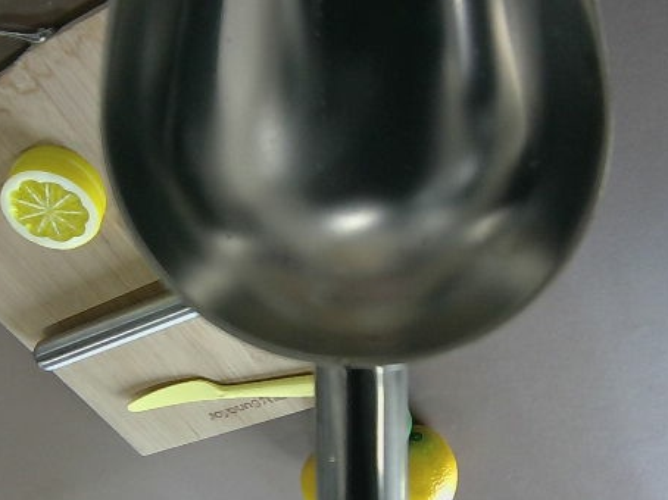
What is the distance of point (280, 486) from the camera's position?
2.059ft

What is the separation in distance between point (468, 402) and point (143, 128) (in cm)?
45.4

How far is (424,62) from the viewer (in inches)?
5.82

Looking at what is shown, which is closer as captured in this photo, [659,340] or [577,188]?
[577,188]

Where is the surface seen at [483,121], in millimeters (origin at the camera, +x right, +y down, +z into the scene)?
(32, -27, 147)

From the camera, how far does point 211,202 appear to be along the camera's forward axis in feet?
0.487

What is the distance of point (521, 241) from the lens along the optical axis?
5.97 inches

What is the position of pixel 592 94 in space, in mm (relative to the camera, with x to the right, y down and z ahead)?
(65, -39, 174)

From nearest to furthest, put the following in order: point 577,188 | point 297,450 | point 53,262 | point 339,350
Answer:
point 339,350 < point 577,188 < point 53,262 < point 297,450

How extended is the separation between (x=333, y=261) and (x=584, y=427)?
49.1 centimetres

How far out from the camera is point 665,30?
14.47 inches

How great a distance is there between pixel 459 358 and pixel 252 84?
0.410 meters

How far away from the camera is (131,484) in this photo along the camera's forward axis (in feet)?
2.072

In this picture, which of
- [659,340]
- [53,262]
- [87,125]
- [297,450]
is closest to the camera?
[87,125]

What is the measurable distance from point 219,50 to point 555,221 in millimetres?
86

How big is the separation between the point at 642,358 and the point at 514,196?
42.2cm

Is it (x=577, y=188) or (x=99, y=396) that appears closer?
(x=577, y=188)

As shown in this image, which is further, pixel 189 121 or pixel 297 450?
pixel 297 450

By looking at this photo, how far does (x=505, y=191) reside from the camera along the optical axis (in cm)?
15.2

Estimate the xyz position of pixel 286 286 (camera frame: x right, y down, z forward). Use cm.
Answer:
(-1.0, 0.8, 14.5)

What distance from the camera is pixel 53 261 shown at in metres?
0.447

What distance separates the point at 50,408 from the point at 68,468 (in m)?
0.087

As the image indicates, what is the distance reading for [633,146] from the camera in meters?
0.410
